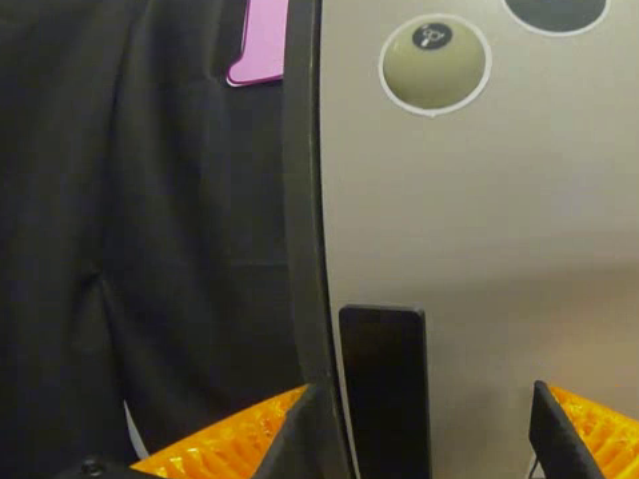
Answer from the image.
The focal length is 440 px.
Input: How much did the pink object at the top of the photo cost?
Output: The photo cannot show its price.
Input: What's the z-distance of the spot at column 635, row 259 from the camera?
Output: About 12.6 cm.
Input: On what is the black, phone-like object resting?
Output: On the smooth grey surface.
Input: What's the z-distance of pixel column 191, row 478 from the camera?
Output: About 9.0 cm.
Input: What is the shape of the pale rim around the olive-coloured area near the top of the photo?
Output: The pale rim is round.
